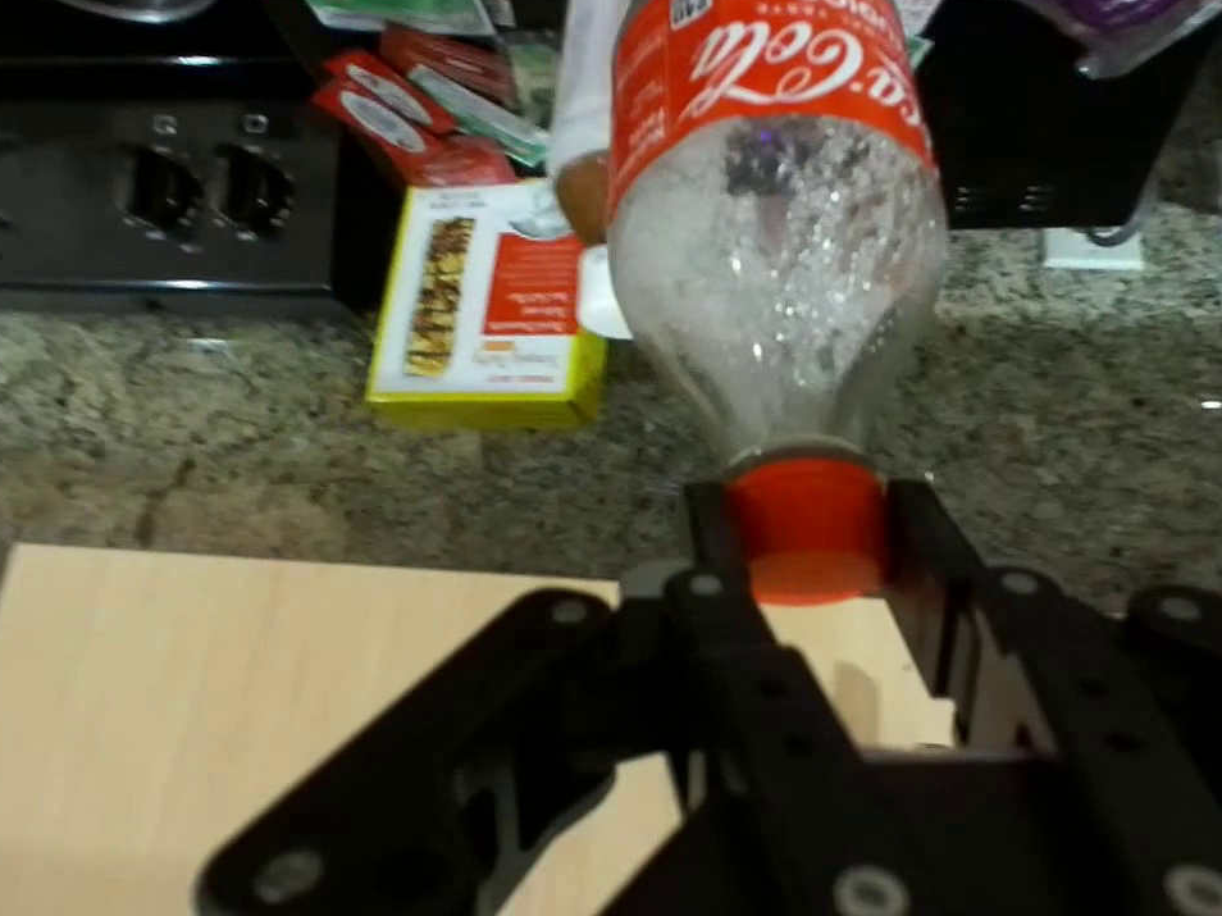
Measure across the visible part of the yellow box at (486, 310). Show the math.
Real size: about 16.0 cm
Edges: (486, 186), (486, 428)
Apparent size = 428 - 186 = 242 px
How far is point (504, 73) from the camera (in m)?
0.513
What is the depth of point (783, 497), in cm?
15.8
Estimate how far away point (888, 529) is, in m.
0.168
